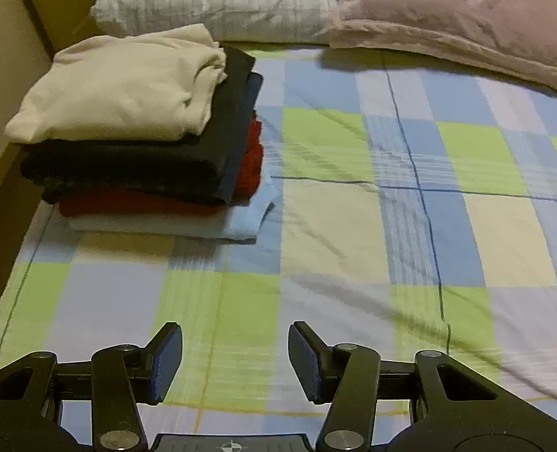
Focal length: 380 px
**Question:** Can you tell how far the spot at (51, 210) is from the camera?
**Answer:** 52.5cm

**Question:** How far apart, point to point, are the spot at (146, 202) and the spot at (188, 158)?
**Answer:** 13.2cm

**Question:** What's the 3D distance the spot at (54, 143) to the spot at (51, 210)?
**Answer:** 18.7cm

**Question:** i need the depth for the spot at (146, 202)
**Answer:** 47.9cm

